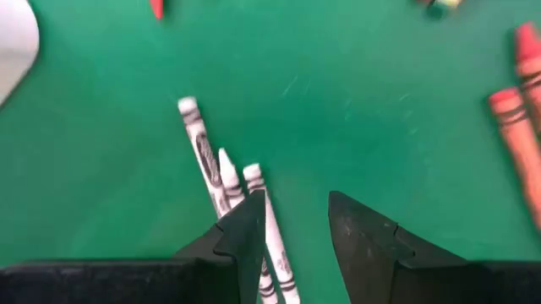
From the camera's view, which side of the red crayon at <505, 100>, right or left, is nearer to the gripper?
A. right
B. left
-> B.
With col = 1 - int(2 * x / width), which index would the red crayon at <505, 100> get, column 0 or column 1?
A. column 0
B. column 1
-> A.
